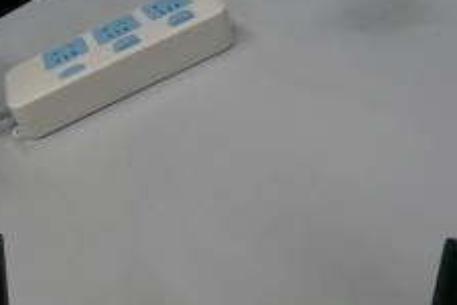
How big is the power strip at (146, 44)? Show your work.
Actual span ≈ 15.9 cm
Edge pixels: (11, 109), (226, 7)
Span in the image = √((226 - 11)² + (109 - 7)²) = 238 px
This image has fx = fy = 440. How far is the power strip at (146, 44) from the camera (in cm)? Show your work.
Depth = focal length · actual span / span in the image = 440 · 15.9 / 238 = 29.4 cm
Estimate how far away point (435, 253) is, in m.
0.16
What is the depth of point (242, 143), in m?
0.24
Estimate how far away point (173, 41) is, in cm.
29.5
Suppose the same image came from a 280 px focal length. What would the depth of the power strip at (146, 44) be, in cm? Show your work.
Depth = focal length · actual span / span in the image = 280 · 15.9 / 238 = 18.7 cm
